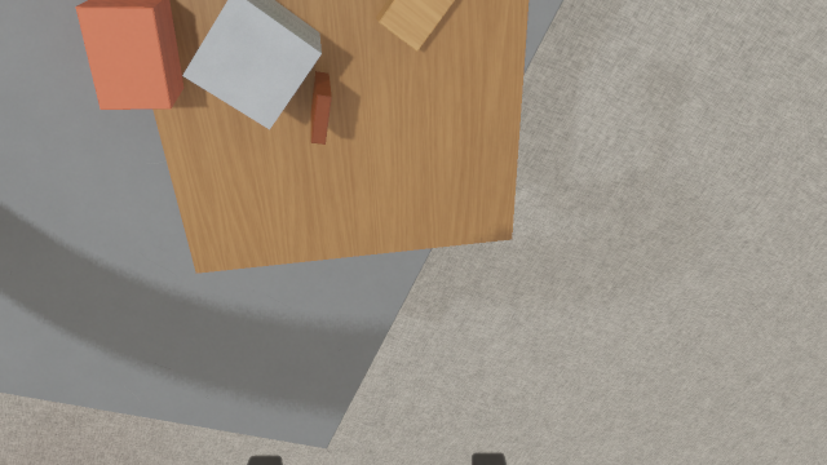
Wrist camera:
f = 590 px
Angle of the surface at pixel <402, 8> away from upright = 90°
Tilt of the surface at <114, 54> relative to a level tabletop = 0°
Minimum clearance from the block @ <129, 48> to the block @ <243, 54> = 1.3 cm
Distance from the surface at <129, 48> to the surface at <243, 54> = 6.6 cm
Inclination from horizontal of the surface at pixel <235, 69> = 0°
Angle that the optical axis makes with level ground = 58°
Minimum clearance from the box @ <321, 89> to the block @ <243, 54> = 1.2 cm
